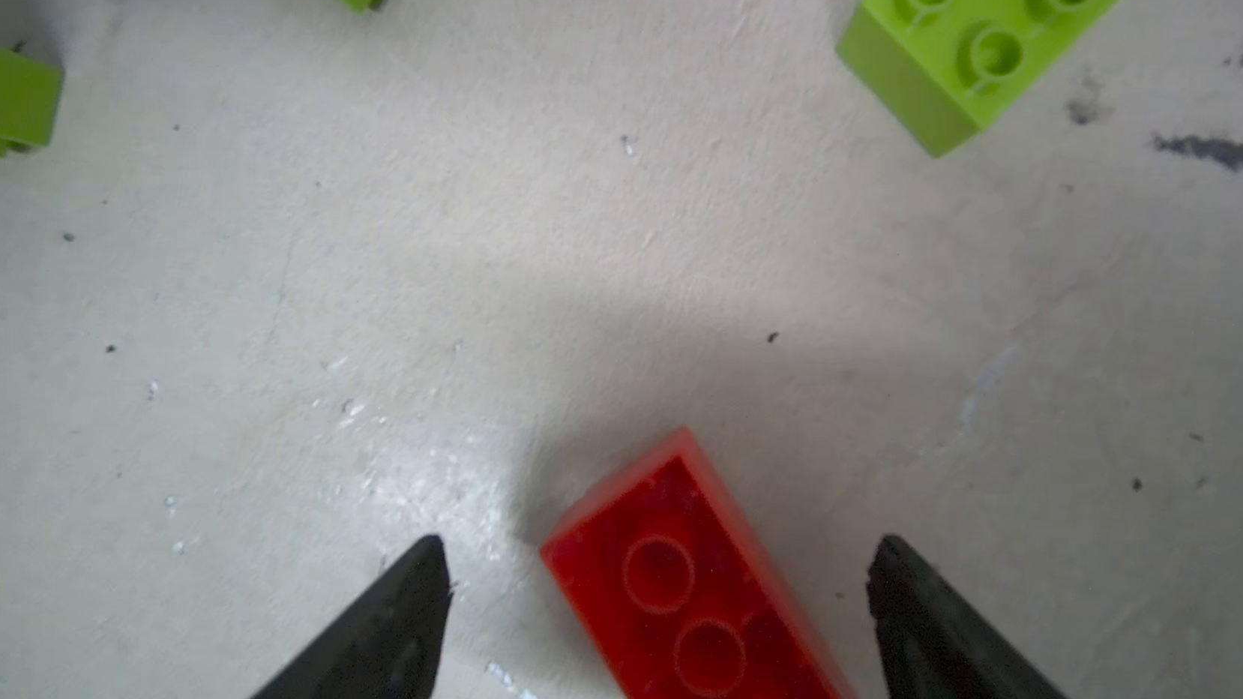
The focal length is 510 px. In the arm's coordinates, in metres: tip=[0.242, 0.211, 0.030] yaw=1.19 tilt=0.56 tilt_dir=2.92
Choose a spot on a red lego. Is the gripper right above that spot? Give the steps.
Red lego: at (697, 626)
Where the gripper would land: (655, 581)
Offset right in the image ≈ 0.008 m
Offset up in the image ≈ -0.003 m
Image right, in the arm's axes = (cos(yaw), sin(yaw)) = (cos(1.19), sin(1.19)) = (0.372, 0.928)
Image up, in the arm's axes = (-sin(yaw), cos(yaw)) = (-0.928, 0.372)
Move = offset right · image right + offset up · image up = 0.008 · (0.372, 0.928) + (-0.003) · (-0.928, 0.372) = (0.006, 0.006) m
Goal = tip + move = (0.242, 0.211) + (0.006, 0.006) = (0.248, 0.217) m
Distance to move = √(0.006² + 0.006²) = 0.008 m
Lined up (within 0.02 m)? 0.008 < 0.02, so yes
